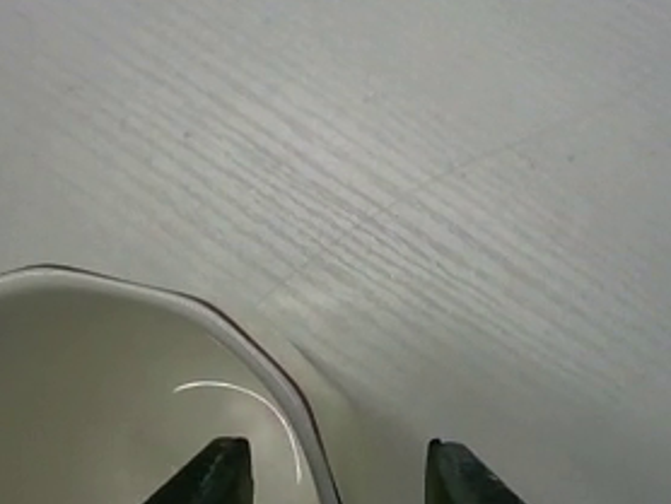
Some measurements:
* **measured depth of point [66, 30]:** 25.6 centimetres
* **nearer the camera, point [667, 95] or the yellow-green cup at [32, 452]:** the yellow-green cup at [32, 452]
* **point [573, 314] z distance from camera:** 23.6 centimetres
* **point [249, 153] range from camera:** 24.8 centimetres
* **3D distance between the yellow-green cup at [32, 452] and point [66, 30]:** 12.4 centimetres
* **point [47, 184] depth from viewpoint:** 25.2 centimetres
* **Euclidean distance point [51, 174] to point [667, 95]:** 15.9 centimetres
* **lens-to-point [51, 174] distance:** 25.2 centimetres
